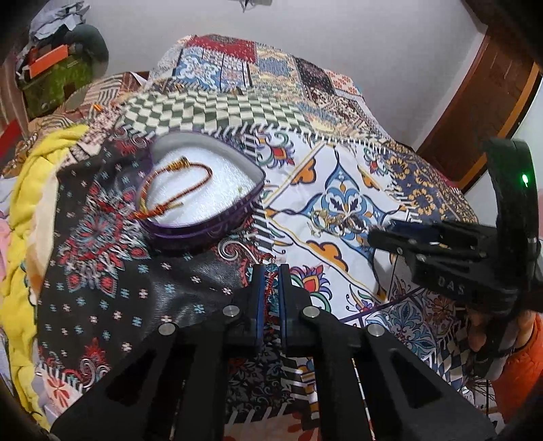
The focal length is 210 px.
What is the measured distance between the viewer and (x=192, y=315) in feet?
0.360

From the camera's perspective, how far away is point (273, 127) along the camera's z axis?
0.219 metres

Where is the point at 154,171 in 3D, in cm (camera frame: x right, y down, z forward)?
(-8.6, -3.4, 13.3)

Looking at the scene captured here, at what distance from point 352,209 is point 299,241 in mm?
85

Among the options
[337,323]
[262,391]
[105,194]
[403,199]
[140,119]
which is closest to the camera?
[337,323]

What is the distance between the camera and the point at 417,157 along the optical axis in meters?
0.290

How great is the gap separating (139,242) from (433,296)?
10.55 inches

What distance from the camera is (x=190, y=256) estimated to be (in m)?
0.139

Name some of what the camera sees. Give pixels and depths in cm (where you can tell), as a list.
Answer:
- yellow cloth [26,204]
- orange sleeve [523,359]
- purple heart-shaped box [203,227]: 12.5 cm
- red-and-gold cord necklace [176,179]
- bedspread [339,190]: 21.9 cm
- red beaded strand [269,288]

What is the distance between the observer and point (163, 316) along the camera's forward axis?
0.103 metres

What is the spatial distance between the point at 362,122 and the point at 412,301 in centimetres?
57.1

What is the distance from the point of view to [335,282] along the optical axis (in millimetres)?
156

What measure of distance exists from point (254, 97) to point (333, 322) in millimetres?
300

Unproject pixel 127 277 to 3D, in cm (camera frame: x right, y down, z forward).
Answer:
(-9.6, 3.9, 10.9)

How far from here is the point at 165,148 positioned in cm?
15.2

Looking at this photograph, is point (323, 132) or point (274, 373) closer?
point (274, 373)

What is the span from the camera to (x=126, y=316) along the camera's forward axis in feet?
0.319

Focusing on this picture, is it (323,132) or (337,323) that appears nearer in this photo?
(337,323)
